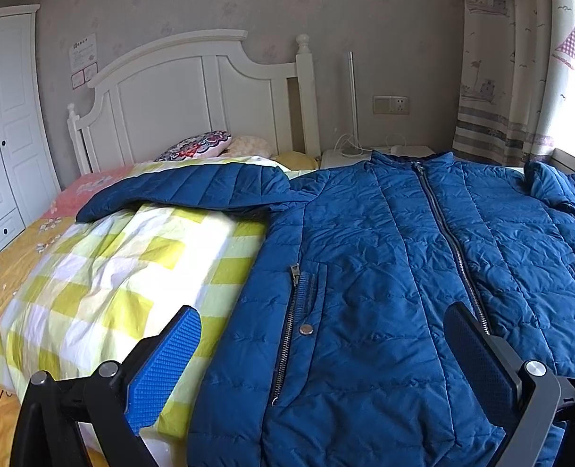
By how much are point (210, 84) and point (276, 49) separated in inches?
13.70

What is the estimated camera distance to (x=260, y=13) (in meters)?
1.044

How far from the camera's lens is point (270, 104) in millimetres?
1233

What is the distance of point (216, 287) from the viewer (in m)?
0.361

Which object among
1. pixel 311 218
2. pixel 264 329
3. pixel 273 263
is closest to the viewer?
pixel 264 329

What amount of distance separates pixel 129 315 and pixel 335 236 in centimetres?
28.1

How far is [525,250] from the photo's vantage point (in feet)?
0.930

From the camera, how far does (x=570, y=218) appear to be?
1.019 feet

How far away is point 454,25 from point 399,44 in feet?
0.995

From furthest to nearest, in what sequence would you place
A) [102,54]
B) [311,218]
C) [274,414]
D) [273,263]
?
[102,54] > [311,218] > [273,263] > [274,414]

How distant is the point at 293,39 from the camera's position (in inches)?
43.03

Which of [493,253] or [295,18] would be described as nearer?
[493,253]

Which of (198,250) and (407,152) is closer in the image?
(198,250)

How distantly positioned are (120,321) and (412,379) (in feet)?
0.989

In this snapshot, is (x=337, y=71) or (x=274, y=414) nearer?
(x=274, y=414)

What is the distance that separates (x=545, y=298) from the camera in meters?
0.212

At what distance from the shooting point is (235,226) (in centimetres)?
47.9

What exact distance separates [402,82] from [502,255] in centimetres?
111.9

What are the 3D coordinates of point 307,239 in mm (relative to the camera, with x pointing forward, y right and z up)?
(392, 27, -8)

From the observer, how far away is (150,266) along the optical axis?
1.155ft

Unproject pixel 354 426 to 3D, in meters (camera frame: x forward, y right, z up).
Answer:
(0.172, 0.044, -0.139)

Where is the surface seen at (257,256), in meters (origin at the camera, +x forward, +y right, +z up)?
(0.375, -0.039, -0.029)

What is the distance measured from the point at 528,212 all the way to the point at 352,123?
3.342 ft
